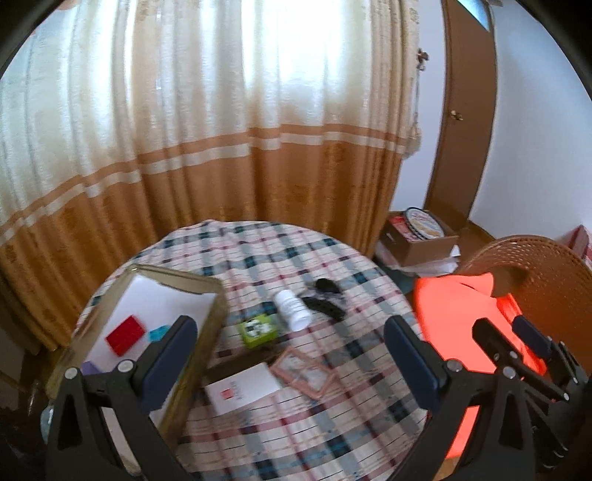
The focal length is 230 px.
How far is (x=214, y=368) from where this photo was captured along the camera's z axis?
0.244 metres

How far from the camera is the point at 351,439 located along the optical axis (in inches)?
7.01

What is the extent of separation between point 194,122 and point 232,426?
0.625 metres

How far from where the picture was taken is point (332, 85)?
593mm

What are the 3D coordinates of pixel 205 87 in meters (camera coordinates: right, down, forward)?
(-0.211, -0.420, 0.432)

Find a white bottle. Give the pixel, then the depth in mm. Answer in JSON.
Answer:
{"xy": [292, 309], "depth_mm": 294}

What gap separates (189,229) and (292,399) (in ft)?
1.375

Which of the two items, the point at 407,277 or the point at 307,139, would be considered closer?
the point at 307,139

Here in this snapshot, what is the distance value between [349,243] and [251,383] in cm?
79.0

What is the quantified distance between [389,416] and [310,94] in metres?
0.779

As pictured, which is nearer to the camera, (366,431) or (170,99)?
(366,431)

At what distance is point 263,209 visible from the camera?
28.41 inches

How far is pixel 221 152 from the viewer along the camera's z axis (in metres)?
0.549

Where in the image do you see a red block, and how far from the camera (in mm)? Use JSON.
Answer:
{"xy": [125, 334], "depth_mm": 245}

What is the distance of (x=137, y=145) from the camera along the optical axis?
46.0cm

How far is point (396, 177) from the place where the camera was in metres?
0.810

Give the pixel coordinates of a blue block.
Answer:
(159, 332)

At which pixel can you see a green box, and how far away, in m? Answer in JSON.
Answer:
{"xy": [256, 329], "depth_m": 0.273}

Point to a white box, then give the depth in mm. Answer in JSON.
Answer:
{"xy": [242, 390], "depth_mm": 213}

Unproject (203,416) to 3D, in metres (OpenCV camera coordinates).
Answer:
(-0.100, 0.191, 0.201)

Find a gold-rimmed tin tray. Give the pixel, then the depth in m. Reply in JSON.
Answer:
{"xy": [207, 285], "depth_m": 0.328}

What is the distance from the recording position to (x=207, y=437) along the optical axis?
0.588 ft

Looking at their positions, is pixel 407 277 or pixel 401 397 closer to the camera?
pixel 401 397
